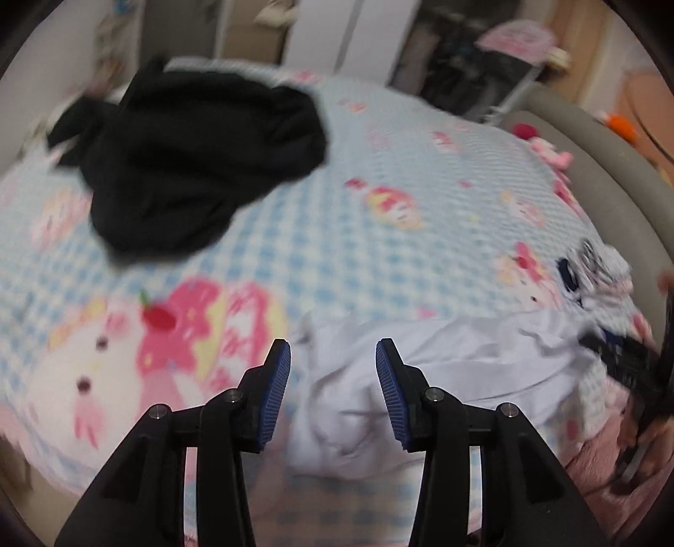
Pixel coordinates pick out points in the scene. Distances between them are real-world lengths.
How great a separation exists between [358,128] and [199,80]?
44.7 centimetres

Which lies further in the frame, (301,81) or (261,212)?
(301,81)

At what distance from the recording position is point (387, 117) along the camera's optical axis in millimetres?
706

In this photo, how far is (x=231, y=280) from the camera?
21.8cm

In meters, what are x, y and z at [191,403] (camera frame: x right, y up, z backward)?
(-0.085, -0.077, -0.128)

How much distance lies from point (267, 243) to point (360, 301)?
10.7 cm

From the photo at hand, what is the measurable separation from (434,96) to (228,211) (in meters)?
2.118

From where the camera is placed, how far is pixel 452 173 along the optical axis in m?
0.545

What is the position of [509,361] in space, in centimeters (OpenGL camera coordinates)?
(19.5, -9.1, -22.3)

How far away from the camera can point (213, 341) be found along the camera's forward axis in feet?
0.575

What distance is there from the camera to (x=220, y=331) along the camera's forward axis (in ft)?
0.599

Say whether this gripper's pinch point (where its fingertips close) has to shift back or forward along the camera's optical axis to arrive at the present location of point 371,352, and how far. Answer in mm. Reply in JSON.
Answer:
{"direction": "forward", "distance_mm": 72}

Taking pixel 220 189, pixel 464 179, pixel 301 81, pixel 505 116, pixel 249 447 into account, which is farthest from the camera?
pixel 505 116

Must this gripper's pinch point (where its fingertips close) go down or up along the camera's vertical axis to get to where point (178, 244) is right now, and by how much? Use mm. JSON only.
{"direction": "up", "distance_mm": 67}

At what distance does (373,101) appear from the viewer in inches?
31.31

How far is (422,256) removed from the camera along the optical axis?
0.308 m

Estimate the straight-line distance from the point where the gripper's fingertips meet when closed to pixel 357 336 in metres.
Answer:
0.090

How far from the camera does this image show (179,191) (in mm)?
231

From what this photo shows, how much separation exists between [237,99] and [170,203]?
16.2 centimetres

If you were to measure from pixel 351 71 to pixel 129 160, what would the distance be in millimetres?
1865

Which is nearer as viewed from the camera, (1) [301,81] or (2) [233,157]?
(2) [233,157]

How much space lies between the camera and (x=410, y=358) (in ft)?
0.698

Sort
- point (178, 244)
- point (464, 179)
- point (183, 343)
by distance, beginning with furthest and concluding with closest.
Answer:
1. point (464, 179)
2. point (178, 244)
3. point (183, 343)

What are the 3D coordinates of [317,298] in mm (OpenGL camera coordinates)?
(-12, -17, -229)

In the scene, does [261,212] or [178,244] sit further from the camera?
[261,212]

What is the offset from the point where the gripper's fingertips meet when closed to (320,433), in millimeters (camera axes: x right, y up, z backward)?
(-7, -71, -23)
